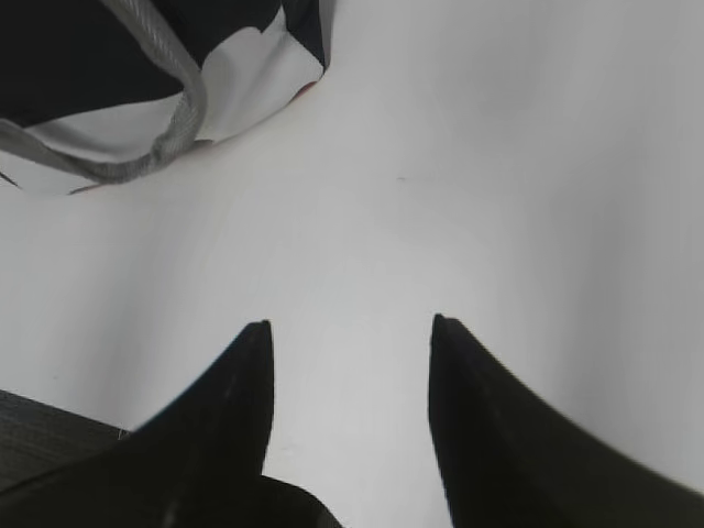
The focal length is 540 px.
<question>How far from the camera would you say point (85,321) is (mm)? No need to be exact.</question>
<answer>424 mm</answer>
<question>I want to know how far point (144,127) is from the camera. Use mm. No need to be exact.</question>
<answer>306 mm</answer>
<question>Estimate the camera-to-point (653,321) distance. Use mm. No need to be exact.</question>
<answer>367 mm</answer>
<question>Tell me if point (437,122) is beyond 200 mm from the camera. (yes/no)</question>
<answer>yes</answer>
